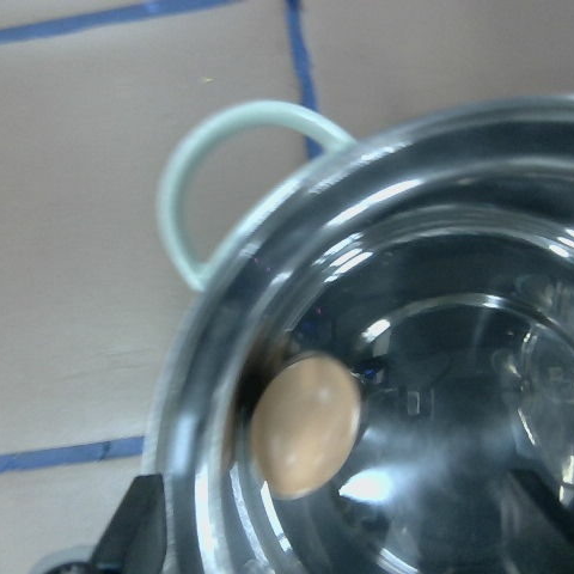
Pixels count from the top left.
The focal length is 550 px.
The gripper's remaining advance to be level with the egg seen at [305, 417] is 8.1 cm.
